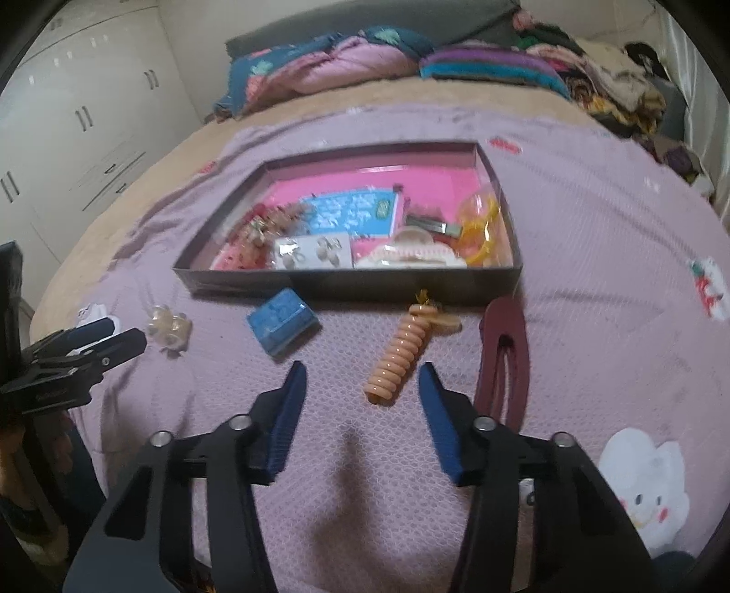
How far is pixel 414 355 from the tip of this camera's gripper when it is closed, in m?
0.051

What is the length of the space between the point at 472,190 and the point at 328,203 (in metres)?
0.164

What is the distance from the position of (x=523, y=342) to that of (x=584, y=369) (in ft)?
0.175

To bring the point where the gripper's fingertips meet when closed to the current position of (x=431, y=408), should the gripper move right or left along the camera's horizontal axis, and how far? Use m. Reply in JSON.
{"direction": "right", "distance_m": 0.024}

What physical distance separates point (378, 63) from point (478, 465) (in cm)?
137.1

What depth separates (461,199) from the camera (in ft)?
0.889

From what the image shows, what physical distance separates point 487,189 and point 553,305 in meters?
0.120

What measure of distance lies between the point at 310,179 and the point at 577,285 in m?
0.347

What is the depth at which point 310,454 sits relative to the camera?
0.485 ft

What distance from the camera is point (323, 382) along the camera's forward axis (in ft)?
0.577

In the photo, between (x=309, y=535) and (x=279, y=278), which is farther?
(x=279, y=278)

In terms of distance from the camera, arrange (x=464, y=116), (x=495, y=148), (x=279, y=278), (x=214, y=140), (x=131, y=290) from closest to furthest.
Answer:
1. (x=279, y=278)
2. (x=131, y=290)
3. (x=495, y=148)
4. (x=464, y=116)
5. (x=214, y=140)

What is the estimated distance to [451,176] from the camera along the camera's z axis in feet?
1.001

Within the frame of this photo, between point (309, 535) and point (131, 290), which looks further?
point (131, 290)

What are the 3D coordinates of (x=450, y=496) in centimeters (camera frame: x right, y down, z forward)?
(4.8, 10.7, 11.9)

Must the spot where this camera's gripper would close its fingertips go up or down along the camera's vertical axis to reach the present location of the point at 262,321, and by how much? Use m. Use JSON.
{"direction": "up", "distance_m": 0.021}

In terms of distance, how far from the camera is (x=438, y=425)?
0.281 ft

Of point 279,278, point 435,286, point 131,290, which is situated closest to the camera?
point 435,286

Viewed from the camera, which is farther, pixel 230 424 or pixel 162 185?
pixel 162 185

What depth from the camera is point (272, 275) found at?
7.92 inches

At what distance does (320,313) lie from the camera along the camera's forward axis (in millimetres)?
210

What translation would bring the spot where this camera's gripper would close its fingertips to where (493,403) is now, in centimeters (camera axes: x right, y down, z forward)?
(7.1, 2.1, 0.6)

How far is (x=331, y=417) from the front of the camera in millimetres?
161

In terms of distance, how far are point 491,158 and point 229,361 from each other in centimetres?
38.5

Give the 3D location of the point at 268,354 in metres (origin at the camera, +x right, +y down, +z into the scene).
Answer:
(-0.065, 0.038, 0.186)

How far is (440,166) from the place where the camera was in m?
0.322

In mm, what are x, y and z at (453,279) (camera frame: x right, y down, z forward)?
(58, -13, 171)
